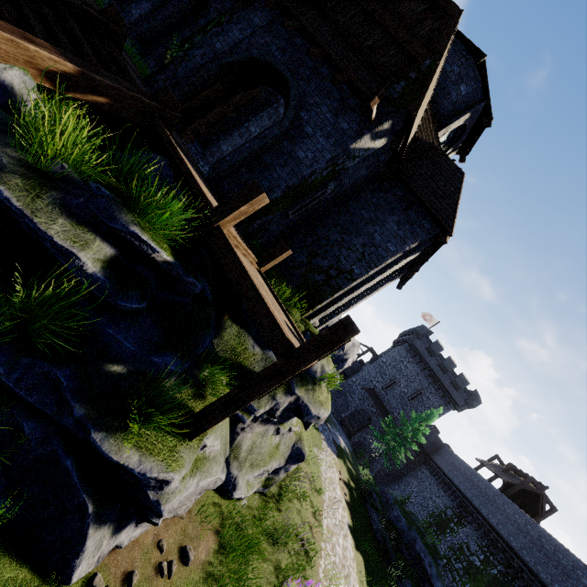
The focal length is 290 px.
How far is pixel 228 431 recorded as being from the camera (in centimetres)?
700

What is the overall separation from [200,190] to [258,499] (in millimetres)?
9118

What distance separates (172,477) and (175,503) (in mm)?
544

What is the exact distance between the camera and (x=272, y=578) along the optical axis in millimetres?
7555

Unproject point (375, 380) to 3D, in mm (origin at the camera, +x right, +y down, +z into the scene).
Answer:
(11188, 11812, 40000)

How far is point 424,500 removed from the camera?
3195 cm

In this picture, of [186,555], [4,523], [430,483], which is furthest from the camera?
[430,483]

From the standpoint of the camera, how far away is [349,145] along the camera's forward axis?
8.23 metres

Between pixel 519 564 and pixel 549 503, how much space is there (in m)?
10.3

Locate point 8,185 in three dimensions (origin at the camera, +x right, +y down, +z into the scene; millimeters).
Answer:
(-3125, -1183, 3221)

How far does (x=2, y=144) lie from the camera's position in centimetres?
331

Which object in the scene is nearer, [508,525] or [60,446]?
[60,446]

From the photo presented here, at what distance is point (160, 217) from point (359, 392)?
39973 millimetres

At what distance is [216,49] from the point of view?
9617mm

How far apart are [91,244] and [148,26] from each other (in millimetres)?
17228

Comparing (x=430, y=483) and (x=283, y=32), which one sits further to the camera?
(x=430, y=483)

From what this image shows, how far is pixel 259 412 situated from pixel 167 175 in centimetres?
603

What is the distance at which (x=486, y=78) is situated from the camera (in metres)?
12.0

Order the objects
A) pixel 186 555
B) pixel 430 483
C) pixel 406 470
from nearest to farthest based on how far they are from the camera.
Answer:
pixel 186 555
pixel 430 483
pixel 406 470

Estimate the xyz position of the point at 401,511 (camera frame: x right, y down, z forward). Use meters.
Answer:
(8.42, 17.02, 22.94)

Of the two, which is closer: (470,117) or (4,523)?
(4,523)

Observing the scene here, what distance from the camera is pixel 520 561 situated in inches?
765

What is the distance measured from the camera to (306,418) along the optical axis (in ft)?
29.8
